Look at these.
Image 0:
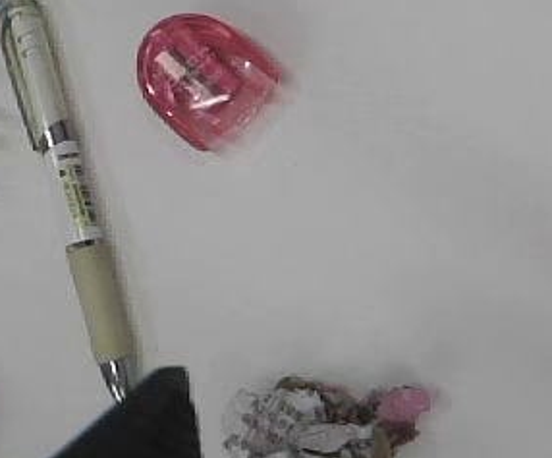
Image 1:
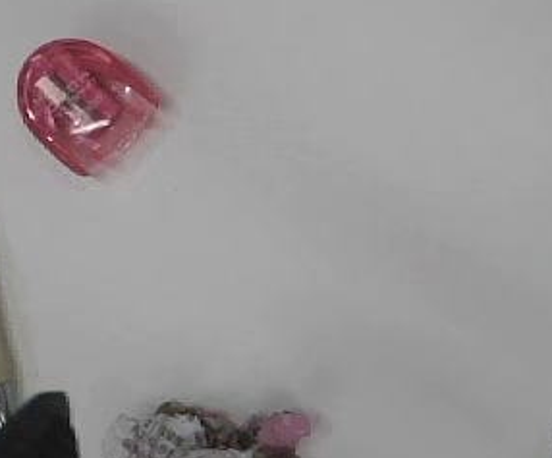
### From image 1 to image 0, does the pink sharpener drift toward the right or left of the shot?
right

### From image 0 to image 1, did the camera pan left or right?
right

